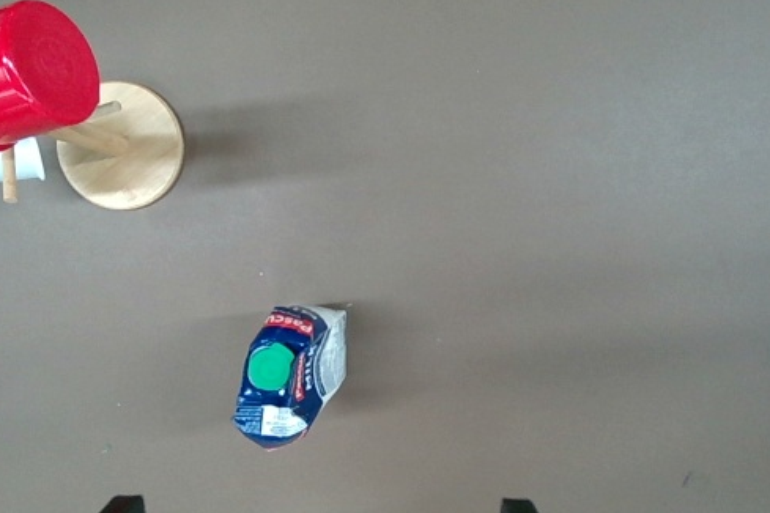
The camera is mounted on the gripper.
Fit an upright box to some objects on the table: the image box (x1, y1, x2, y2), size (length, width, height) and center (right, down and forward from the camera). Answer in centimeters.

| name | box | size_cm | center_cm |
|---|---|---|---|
| blue snack package | [235, 305, 346, 450] | [9.7, 7.4, 19.3] | [-7.1, 8.9, 53.4] |

